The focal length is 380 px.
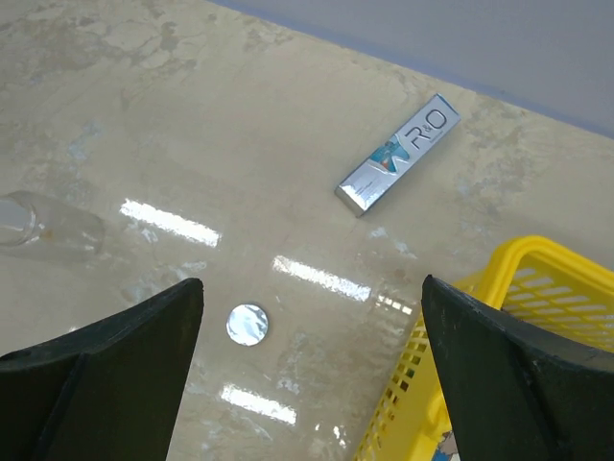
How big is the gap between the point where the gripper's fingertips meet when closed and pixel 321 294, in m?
0.353

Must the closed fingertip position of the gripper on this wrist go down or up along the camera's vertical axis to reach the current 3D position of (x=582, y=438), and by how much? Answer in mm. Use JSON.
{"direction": "down", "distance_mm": 17}

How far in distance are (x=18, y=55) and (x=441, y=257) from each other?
2.170 feet

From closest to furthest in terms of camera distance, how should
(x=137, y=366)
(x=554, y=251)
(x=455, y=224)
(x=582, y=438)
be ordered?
(x=582, y=438) < (x=137, y=366) < (x=554, y=251) < (x=455, y=224)

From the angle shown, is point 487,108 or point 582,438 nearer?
point 582,438

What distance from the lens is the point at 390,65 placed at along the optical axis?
0.552 m

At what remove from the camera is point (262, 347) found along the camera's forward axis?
0.485 m

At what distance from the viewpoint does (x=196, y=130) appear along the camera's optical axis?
0.527m

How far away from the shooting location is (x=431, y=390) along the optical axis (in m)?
0.275

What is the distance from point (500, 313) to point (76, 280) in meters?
0.533

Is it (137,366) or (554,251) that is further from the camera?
(554,251)

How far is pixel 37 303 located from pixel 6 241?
0.140 meters

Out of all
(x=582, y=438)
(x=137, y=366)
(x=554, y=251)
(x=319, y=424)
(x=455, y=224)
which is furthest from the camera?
(x=455, y=224)

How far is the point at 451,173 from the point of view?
52.9cm

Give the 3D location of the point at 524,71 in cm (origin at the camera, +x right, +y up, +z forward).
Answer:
(29.0, 22.8, 51.6)

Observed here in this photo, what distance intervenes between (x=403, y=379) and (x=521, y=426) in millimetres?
360

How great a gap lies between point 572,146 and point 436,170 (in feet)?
0.681

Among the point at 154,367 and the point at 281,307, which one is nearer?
the point at 154,367

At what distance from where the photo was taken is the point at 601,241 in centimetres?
52.0

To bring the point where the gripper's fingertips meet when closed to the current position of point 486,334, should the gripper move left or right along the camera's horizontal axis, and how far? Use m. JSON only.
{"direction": "right", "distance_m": 0.044}

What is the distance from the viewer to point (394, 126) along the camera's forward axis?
0.538 metres

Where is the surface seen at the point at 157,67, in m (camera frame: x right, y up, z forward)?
(-0.226, 0.243, 0.539)

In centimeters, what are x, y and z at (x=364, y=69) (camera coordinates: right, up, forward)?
(7.2, 24.4, 55.0)

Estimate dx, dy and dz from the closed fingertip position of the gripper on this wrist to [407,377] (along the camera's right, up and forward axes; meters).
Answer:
(0.101, -0.134, 0.256)

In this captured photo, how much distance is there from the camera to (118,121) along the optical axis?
0.524m

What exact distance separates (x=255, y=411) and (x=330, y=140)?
372 millimetres

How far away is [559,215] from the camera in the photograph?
52.4 centimetres
